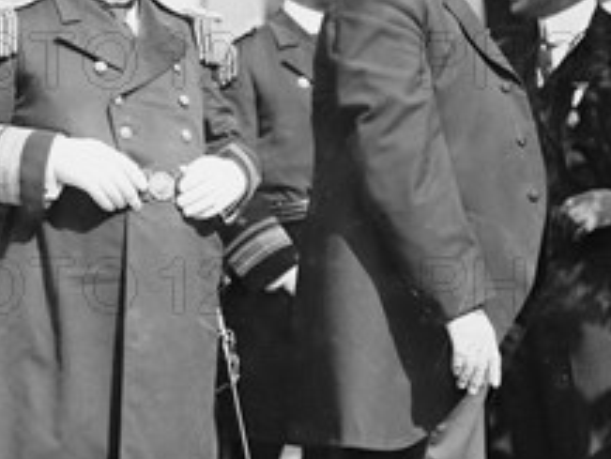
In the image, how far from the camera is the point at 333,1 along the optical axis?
18.8 feet

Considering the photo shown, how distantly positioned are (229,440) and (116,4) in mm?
1818

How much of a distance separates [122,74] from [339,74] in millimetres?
502

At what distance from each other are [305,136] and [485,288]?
1.47 m

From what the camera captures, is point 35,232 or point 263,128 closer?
point 35,232

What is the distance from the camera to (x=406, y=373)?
567cm

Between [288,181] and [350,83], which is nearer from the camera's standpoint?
[350,83]

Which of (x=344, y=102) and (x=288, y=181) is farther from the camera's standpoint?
(x=288, y=181)

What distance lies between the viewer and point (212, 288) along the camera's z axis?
5695mm

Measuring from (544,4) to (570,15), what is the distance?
8 centimetres

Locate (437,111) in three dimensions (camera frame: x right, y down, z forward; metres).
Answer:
(0.31, -0.28, 5.72)

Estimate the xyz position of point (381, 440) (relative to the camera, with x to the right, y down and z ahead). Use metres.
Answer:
(0.17, 0.48, 5.62)

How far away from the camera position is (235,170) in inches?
224

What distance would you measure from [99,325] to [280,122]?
61.5 inches

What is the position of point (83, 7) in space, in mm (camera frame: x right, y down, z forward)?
(-517, -518, 5666)

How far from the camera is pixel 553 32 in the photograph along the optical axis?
6.83 meters

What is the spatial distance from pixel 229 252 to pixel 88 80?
46.3 inches

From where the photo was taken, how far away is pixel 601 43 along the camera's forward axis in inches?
265

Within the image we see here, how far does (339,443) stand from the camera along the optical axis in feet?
18.5

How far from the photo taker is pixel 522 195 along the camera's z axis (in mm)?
5868

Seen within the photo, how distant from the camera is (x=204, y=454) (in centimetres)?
564
